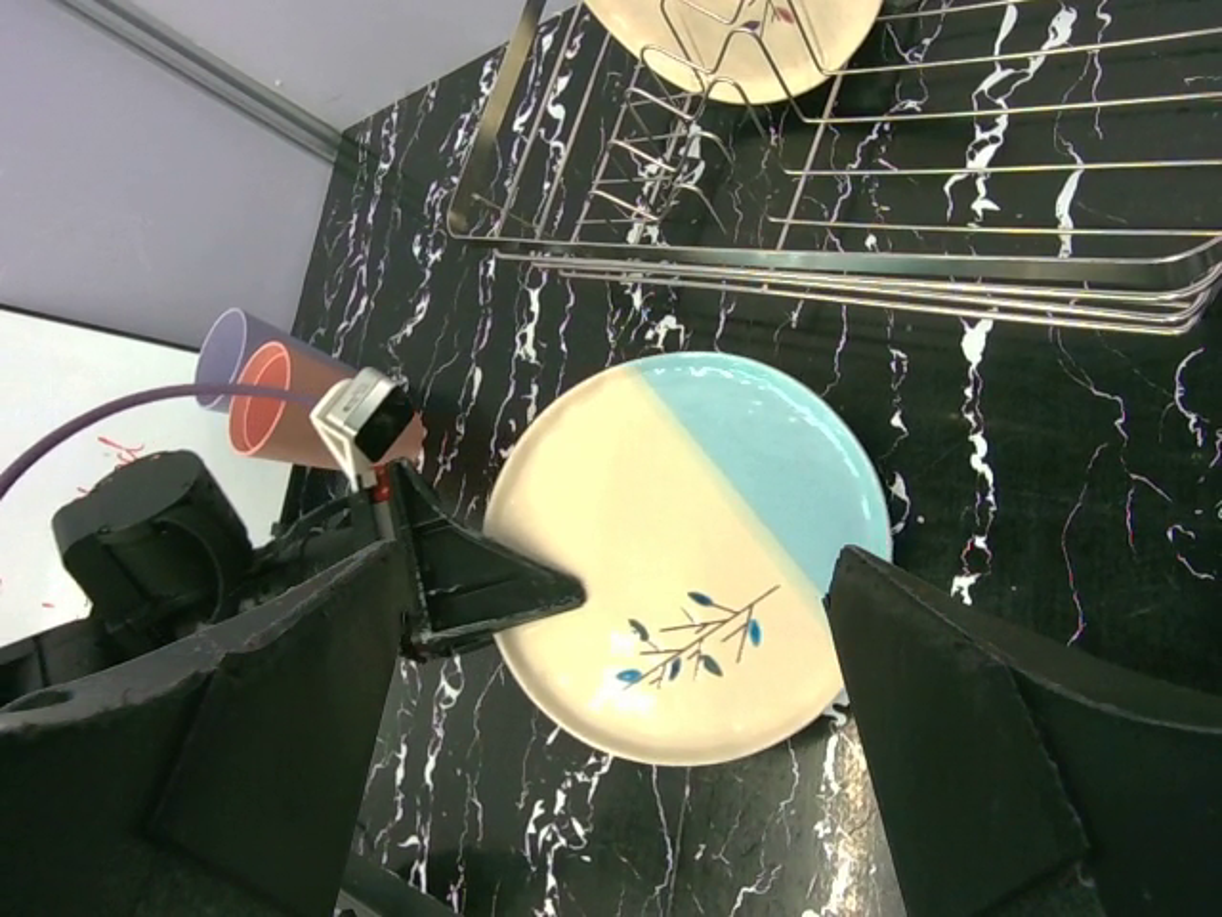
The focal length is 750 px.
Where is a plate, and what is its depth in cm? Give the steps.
Pixel: (743, 478)
Opposite edges: (667, 356), (714, 764)
Size in pixels = √((714 − 667)² + (764 − 356)²) = 411 px
Physical size ≈ 20.5 cm
Depth = focal length × physical size / size in pixels = 750 × 20.5 / 411 = 37.4 cm
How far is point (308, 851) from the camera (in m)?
0.105
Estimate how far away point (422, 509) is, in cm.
38.6
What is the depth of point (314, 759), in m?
0.107
